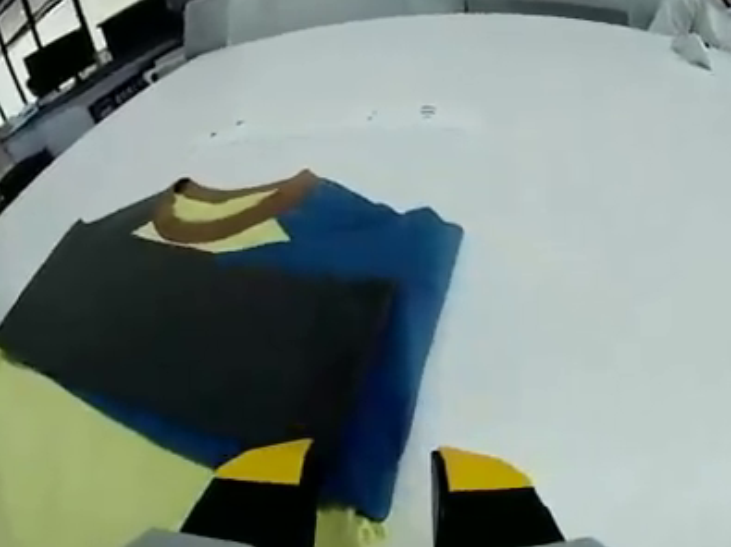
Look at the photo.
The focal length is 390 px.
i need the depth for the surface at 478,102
Approx. 32.8cm.
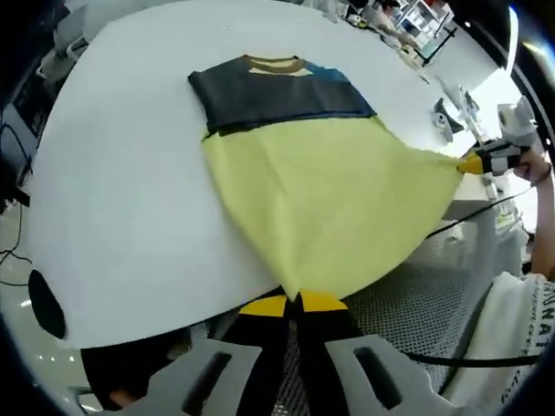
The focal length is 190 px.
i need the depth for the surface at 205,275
Approx. 17.8cm.
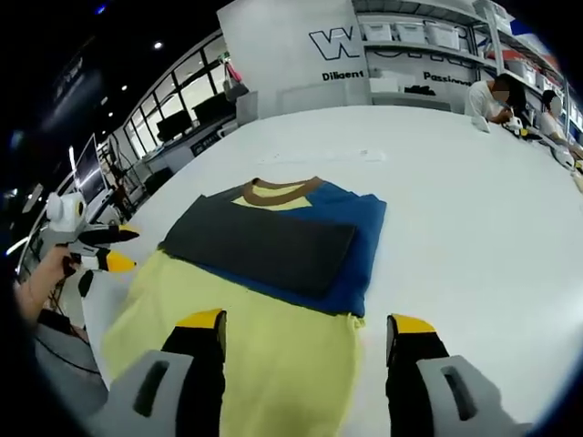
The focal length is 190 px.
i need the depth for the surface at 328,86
Approx. 84.3cm.
